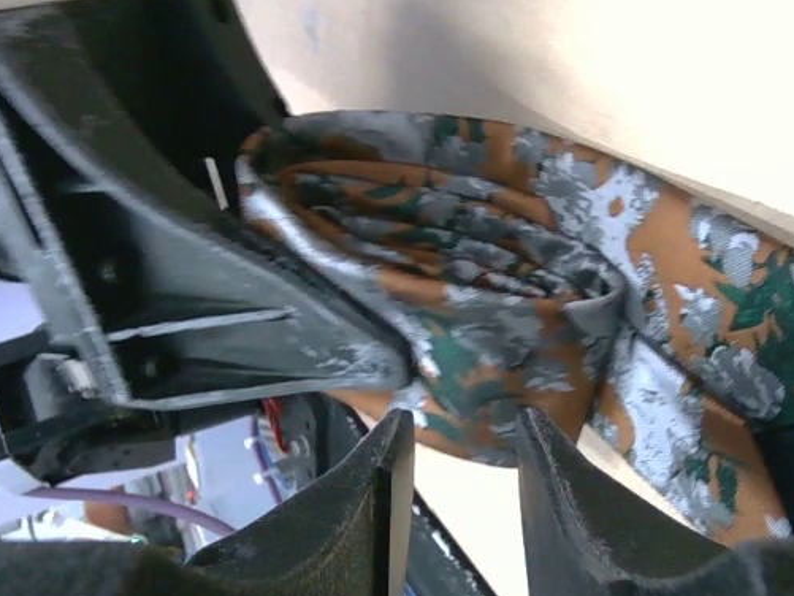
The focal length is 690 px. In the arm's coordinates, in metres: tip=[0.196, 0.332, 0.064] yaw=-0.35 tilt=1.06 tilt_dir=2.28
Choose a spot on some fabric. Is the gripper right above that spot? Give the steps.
Fabric: at (587, 300)
Where the gripper would land: (591, 377)
Error right in the image ≈ -0.004 m
Error up in the image ≈ 0.019 m
Image right, in the arm's axes = (cos(yaw), sin(yaw)) = (cos(-0.35), sin(-0.35)) = (0.939, -0.343)
Image up, in the arm's axes = (-sin(yaw), cos(yaw)) = (0.343, 0.939)
Move = error right × image right + error up × image up = -0.004 × (0.939, -0.343) + 0.019 × (0.343, 0.939) = (0.003, 0.019) m
Goal = tip + move = (0.196, 0.332) + (0.003, 0.019) = (0.199, 0.351) m
Length of the move = √(0.003² + 0.019²) = 0.019 m
Lined up (within 0.02 m)? 0.019 < 0.02, so yes
